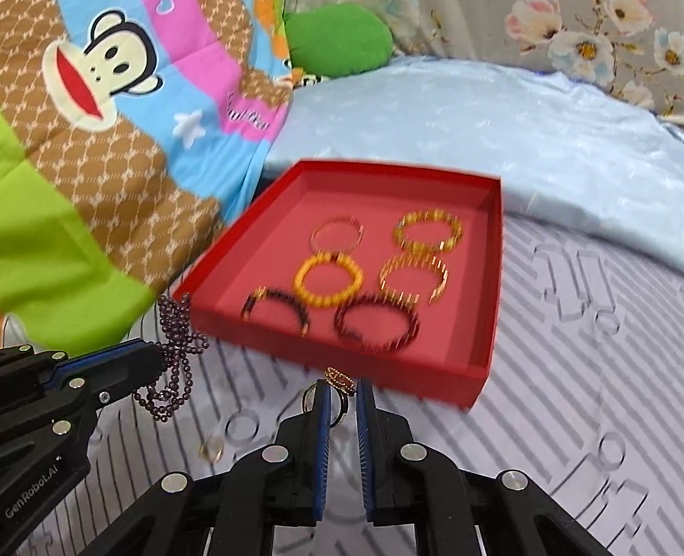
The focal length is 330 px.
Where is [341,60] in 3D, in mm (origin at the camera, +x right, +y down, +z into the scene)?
(-3, -621, 786)

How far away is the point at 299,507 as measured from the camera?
61 mm

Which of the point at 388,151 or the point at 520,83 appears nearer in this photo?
the point at 388,151

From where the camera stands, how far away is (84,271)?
282mm

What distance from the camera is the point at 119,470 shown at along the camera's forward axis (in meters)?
0.183

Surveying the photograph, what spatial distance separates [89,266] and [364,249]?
306 mm

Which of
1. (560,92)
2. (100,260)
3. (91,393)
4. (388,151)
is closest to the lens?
(91,393)

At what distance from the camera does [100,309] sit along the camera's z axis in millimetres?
290

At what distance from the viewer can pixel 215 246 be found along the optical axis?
28.4cm

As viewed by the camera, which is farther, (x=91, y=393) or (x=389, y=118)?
(x=389, y=118)

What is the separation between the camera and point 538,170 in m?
0.340

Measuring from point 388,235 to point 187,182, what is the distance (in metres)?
0.285

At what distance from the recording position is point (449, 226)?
329 mm

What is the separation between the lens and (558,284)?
0.843 ft

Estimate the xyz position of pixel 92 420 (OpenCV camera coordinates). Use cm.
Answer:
(-8.9, 4.8, 8.3)

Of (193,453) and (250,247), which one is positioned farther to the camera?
(250,247)

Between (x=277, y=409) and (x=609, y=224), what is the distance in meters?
0.377

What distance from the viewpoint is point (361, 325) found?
0.254m

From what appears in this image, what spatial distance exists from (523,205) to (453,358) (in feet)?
0.679

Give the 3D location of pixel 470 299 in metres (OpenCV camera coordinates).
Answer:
(0.107, 0.016, 0.258)

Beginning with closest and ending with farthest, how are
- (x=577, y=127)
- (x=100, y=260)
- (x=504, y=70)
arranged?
(x=100, y=260), (x=577, y=127), (x=504, y=70)

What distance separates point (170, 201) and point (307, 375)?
1.023 ft

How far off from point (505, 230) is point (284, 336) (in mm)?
255
